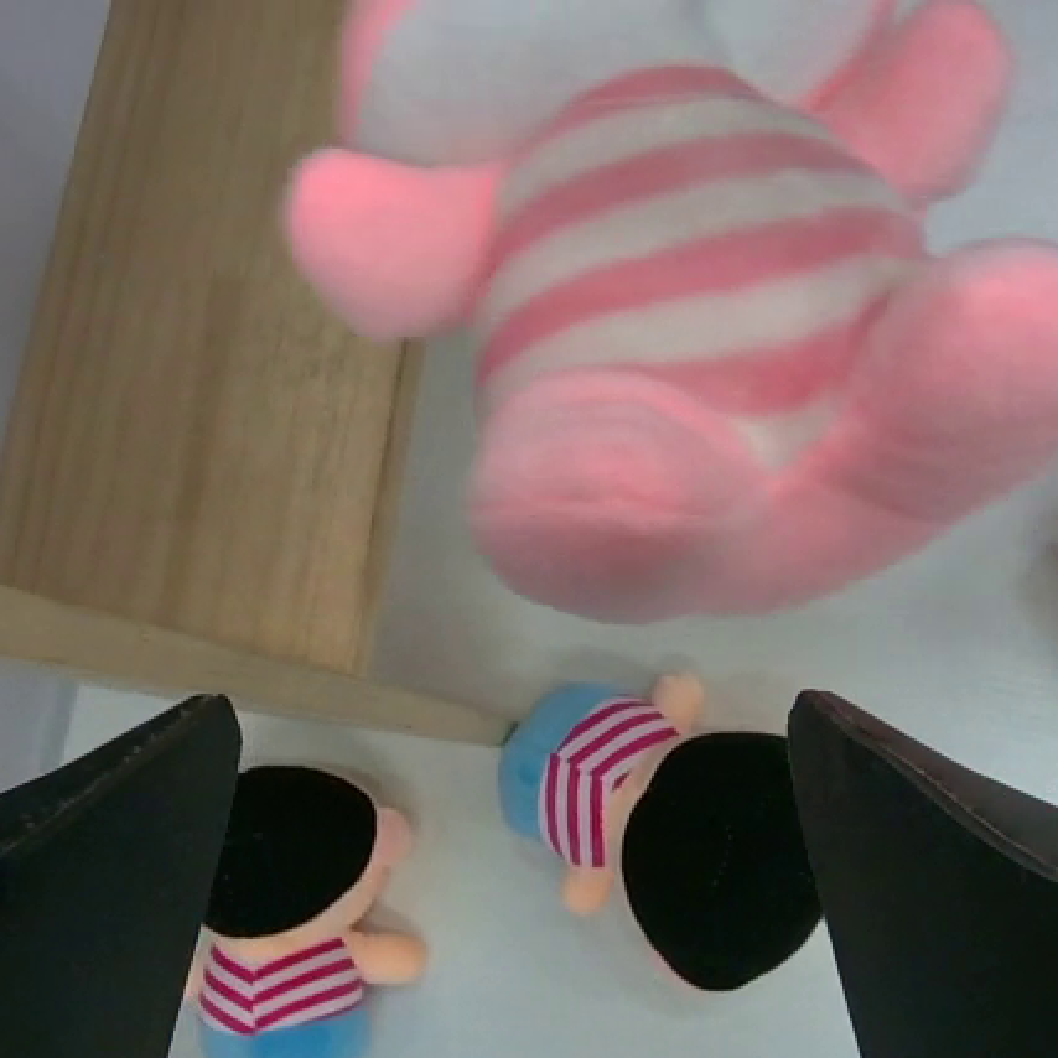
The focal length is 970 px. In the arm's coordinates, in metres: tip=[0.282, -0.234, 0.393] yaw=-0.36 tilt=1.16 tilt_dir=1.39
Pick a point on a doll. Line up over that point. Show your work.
Doll: pixel (283, 967)
Spot straight below the gripper: (808, 811)
Error right in the image ≈ -0.256 m
Error up in the image ≈ -0.077 m
Image right, in the arm's axes = (cos(yaw), sin(yaw)) = (cos(-0.36), sin(-0.36)) = (0.936, -0.352)
Image up, in the arm's axes = (-sin(yaw), cos(yaw)) = (0.352, 0.936)
Move = error right * image right + error up * image up = -0.256 * (0.936, -0.352) + (-0.077) * (0.352, 0.936) = (-0.267, 0.018) m
New position = tip + move = (0.282, -0.234) + (-0.267, 0.018) = (0.015, -0.216) m
Distance to move = sqrt((-0.267)^2 + 0.018^2) = 0.268 m
Lined up to begin with (within 0.02 m)? 0.268 >= 0.02, so no
